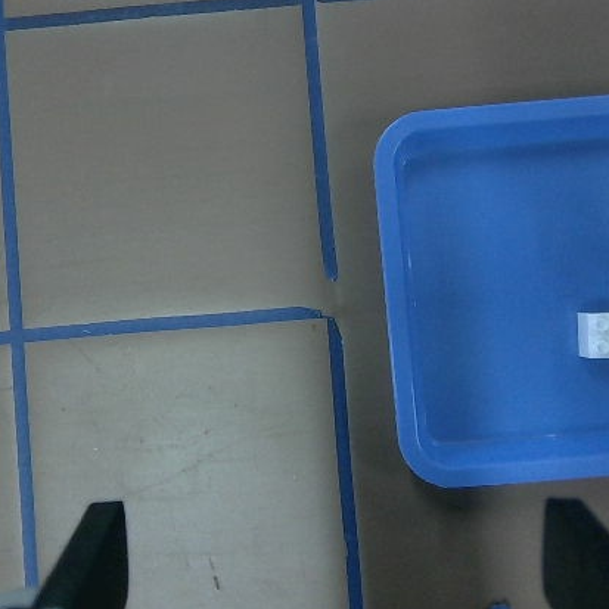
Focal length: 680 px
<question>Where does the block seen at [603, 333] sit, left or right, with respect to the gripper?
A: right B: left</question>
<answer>A</answer>
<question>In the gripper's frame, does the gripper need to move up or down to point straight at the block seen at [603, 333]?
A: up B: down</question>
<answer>B</answer>
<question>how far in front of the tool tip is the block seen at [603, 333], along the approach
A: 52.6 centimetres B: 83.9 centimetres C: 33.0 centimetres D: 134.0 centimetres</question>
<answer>C</answer>
